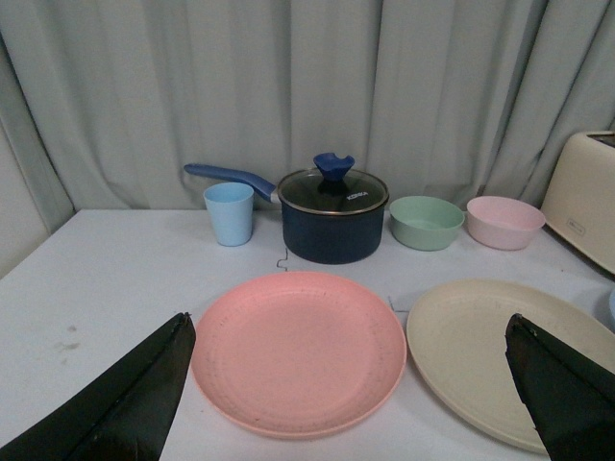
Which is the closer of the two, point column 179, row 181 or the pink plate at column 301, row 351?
the pink plate at column 301, row 351
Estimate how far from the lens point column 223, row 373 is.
about 40 cm
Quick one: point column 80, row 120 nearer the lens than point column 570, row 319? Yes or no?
no
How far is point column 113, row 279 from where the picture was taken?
about 54 cm
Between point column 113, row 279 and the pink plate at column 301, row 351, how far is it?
about 30 cm
